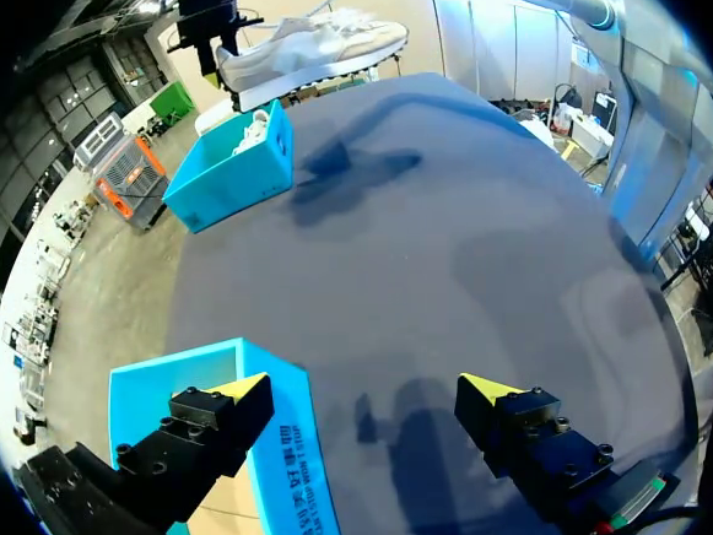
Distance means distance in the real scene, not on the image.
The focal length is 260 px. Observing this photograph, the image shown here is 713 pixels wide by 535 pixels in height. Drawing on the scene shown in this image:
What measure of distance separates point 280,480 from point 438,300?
29.0cm

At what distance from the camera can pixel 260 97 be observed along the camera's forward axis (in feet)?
0.963

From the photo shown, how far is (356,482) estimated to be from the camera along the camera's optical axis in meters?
0.231

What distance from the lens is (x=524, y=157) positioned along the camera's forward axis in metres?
0.458

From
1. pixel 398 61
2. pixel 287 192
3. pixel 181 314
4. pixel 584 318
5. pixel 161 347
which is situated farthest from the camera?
pixel 398 61

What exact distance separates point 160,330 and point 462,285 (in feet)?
6.750

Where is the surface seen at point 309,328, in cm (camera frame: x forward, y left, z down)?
(36.4, 6.8, 8.7)

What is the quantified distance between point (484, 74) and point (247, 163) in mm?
2438

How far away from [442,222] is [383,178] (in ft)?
0.557

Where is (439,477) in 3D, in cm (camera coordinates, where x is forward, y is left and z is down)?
(21.3, -9.4, 24.1)

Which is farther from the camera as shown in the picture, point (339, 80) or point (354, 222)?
point (339, 80)

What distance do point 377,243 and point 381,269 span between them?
0.167 ft

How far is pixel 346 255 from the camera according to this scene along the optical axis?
1.376 feet

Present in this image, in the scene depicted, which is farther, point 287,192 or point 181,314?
point 287,192

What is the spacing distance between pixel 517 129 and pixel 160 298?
8.029 ft

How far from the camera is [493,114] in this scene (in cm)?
58.5

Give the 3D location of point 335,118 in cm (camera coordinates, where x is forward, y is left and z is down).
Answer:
(74.9, 7.2, -48.9)

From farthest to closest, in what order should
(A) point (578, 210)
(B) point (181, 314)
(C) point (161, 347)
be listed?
(C) point (161, 347), (B) point (181, 314), (A) point (578, 210)

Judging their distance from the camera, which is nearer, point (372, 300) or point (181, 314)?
point (372, 300)

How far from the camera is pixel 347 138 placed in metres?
0.645

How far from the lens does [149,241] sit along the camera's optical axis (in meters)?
2.310

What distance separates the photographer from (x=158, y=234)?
7.498 feet

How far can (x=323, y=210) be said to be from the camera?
49.7 cm
